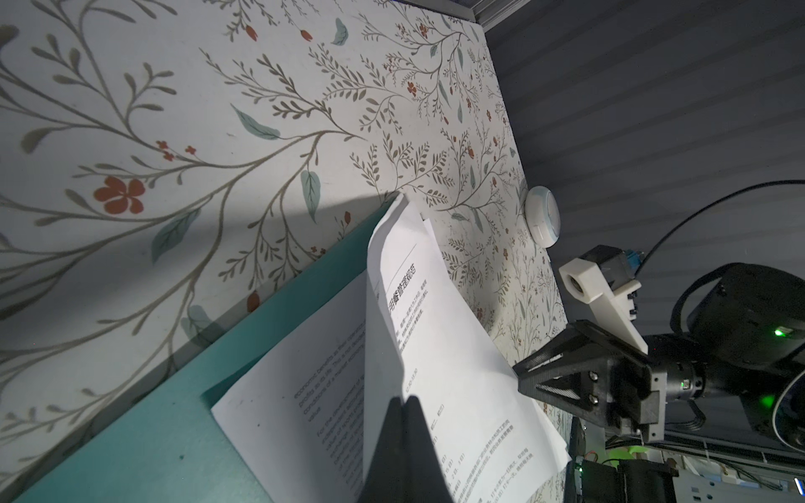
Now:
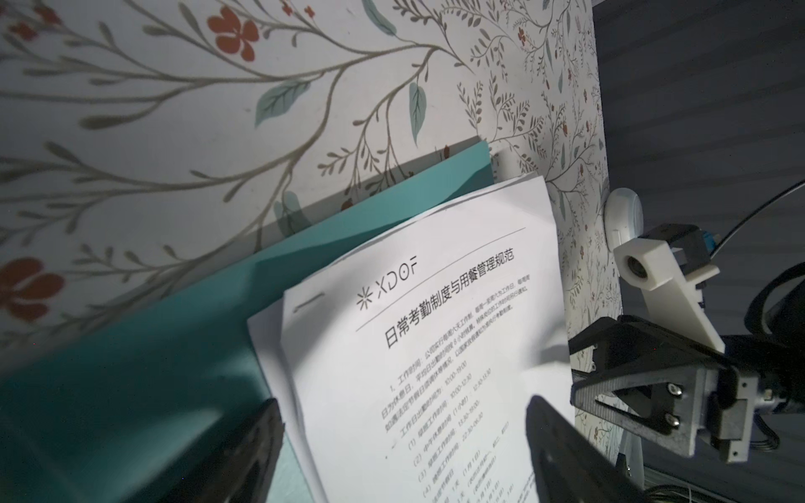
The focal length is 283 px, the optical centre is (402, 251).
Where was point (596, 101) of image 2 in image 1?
[502, 115]
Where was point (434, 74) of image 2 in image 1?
[324, 156]
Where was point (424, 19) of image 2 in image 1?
[307, 112]
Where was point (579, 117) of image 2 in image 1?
[484, 137]
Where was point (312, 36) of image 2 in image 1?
[197, 169]
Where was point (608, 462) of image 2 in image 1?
on the gripper
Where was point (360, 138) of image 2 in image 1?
[257, 237]
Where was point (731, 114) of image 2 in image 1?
[610, 112]
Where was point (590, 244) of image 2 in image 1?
[514, 243]
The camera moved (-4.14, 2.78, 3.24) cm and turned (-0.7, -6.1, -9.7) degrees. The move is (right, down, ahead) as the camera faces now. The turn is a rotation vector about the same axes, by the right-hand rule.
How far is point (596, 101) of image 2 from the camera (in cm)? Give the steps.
In image 1: (502, 115)
Lens distortion: small, but non-square pixels can throw off triangulation
Depth by eye: about 45.5 cm
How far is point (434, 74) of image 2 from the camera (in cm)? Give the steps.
In image 1: (324, 156)
Lens distortion: small, but non-square pixels can throw off triangulation
Depth by eye: about 17.0 cm
